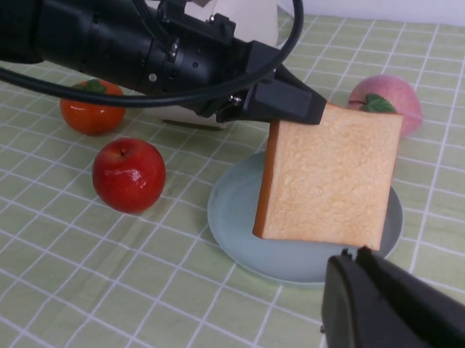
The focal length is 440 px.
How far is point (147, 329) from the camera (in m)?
0.387
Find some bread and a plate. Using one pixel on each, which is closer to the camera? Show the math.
Bread: at (330, 159), depth ≈ 33.8 cm
Plate: at (290, 261), depth ≈ 41.3 cm
Compare the depths: 33.8 < 41.3
Closer to the camera: bread
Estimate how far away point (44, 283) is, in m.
0.443
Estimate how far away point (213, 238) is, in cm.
45.2
